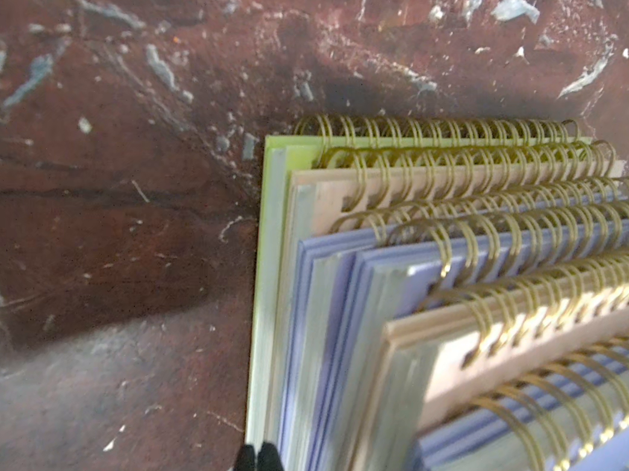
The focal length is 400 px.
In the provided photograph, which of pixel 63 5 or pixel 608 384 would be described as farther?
pixel 608 384

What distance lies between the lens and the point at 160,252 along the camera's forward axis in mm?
111

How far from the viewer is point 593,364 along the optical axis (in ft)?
0.37

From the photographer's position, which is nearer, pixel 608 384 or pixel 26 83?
pixel 26 83

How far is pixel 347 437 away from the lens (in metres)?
0.10

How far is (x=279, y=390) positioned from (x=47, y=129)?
92mm

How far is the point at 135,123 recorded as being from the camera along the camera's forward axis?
9.7 cm

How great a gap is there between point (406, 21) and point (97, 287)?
121 mm

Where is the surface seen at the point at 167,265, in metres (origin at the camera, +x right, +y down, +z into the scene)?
(-0.043, 0.008, 0.114)

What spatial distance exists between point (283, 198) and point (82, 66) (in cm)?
5.8

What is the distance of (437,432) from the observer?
0.276 feet

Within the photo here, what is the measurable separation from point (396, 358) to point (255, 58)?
80mm

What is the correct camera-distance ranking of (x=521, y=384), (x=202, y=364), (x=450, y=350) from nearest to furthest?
1. (x=450, y=350)
2. (x=521, y=384)
3. (x=202, y=364)

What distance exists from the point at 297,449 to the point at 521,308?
68 millimetres

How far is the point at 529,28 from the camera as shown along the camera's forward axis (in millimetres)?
166

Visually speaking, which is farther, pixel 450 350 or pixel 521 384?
pixel 521 384

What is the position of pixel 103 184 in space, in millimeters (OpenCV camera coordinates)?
(-54, -12, 97)

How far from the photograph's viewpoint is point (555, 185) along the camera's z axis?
14.3 cm

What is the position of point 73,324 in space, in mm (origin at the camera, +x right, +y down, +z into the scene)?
(-67, 23, 103)

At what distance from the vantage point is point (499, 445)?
8.7 centimetres

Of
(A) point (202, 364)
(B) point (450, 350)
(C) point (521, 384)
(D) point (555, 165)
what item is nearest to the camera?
(B) point (450, 350)

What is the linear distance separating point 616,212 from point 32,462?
187mm

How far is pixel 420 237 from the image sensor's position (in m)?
0.10
